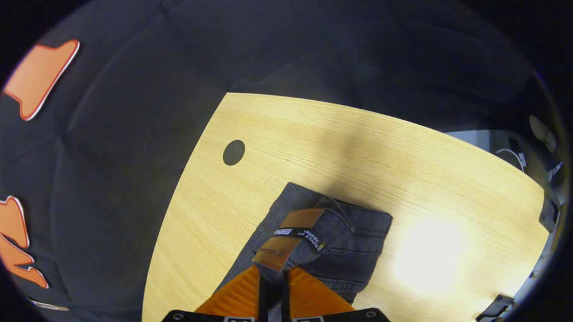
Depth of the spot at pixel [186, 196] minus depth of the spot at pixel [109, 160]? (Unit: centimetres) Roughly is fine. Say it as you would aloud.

Thirteen centimetres

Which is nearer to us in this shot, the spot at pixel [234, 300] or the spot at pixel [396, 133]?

The spot at pixel [234, 300]

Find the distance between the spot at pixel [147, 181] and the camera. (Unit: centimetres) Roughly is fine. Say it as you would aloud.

Thirty-five centimetres

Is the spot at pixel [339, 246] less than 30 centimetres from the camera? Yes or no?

Yes

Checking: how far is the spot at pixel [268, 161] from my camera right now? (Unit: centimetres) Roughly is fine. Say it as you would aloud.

Thirty-two centimetres

